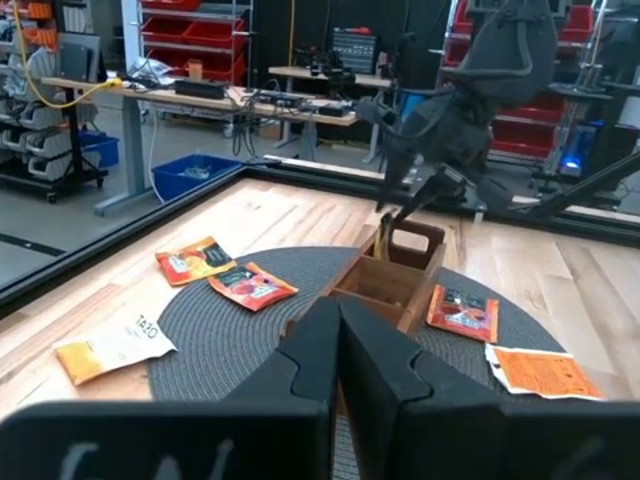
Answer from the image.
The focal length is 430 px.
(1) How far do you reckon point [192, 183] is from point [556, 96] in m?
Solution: 3.02 meters.
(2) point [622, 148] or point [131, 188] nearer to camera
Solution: Point [131, 188].
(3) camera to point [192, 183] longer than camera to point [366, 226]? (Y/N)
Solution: Y.
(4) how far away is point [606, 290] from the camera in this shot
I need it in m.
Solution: 0.53 meters.
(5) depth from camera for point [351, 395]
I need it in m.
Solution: 0.09 meters.
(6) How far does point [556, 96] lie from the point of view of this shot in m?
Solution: 3.63 meters.
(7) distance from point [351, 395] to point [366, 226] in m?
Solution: 0.56 meters.
